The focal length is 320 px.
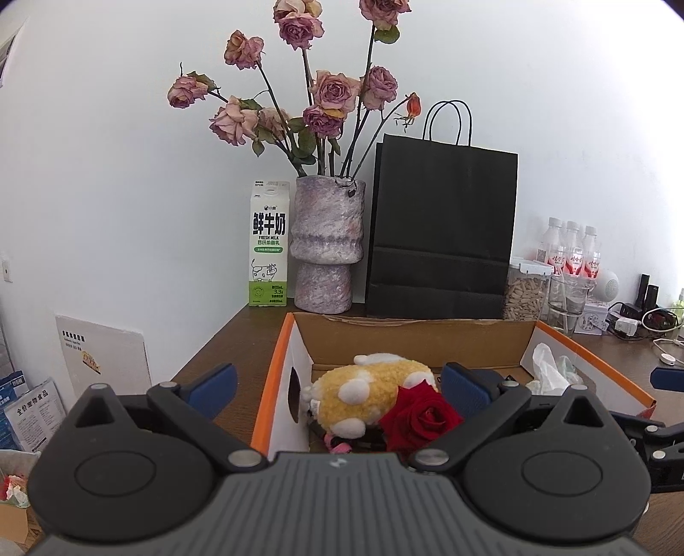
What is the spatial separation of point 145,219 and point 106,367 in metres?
0.498

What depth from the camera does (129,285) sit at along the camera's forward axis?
2.327 feet

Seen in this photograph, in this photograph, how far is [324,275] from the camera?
0.560m

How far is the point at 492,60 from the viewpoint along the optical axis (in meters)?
0.528

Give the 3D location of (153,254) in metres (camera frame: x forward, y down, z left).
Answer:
(0.684, -0.078, 0.454)

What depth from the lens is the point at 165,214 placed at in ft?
2.164

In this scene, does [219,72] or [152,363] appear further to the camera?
[152,363]

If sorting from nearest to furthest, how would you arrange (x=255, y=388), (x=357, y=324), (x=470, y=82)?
(x=255, y=388) → (x=357, y=324) → (x=470, y=82)

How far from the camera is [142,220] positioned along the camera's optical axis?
66.6 centimetres

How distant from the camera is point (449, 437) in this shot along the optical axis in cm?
6.6

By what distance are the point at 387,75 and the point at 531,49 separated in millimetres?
471

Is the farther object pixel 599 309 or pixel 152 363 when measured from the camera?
pixel 152 363

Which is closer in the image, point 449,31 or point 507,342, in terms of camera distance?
point 507,342

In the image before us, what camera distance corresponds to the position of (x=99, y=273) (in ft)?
2.324

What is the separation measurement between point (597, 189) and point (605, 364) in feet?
1.931

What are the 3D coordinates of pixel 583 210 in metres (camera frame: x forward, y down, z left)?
(0.590, -0.184, -0.589)

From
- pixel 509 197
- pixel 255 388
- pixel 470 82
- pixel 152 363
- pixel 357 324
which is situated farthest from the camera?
pixel 152 363

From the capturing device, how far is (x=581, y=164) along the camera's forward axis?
56.5 cm

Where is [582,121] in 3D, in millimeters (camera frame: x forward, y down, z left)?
(536, -408, -601)

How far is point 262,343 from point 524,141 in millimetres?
668

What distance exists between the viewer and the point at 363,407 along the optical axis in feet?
0.722

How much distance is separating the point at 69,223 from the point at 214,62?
0.620m

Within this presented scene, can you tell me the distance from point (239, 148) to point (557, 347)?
0.677 m
